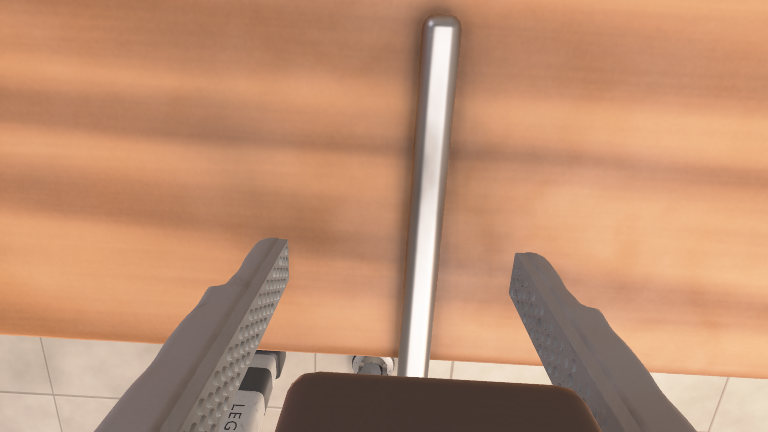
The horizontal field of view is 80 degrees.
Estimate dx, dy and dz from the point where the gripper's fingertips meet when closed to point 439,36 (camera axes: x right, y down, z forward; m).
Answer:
(0.013, -0.079, -0.012)

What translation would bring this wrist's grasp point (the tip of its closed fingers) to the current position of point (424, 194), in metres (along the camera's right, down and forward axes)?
(0.009, -0.026, 0.007)

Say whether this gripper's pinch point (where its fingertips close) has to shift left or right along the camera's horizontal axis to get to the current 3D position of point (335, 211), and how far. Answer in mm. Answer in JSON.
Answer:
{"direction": "left", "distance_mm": 26}

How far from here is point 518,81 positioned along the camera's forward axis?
0.556 ft

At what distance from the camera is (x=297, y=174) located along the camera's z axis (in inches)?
7.20

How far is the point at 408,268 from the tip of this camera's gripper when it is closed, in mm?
19

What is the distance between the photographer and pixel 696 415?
1102 millimetres

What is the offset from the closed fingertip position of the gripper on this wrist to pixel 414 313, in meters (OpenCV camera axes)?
(0.007, 0.022, 0.024)

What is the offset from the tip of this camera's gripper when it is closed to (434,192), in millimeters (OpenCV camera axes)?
(13, -27, 6)

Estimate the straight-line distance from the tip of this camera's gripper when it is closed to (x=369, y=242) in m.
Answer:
0.028

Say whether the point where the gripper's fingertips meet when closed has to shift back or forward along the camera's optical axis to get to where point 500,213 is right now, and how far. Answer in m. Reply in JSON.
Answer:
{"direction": "forward", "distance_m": 0.019}

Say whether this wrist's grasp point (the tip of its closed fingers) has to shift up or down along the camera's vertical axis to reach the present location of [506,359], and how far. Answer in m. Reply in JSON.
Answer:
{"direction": "down", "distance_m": 0.048}

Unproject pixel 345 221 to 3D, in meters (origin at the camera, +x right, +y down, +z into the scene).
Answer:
(-0.016, 0.002, 0.189)

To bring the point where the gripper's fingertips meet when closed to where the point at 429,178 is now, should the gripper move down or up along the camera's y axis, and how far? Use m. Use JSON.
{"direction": "up", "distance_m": 0.032}

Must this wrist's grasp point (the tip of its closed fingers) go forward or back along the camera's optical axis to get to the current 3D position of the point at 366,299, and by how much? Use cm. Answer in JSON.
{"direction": "forward", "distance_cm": 3.3}

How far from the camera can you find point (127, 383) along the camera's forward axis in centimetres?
110.6

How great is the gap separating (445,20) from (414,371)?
14.2cm

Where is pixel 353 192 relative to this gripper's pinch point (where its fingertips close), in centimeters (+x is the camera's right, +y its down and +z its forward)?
(-1.8, -2.8, 1.7)
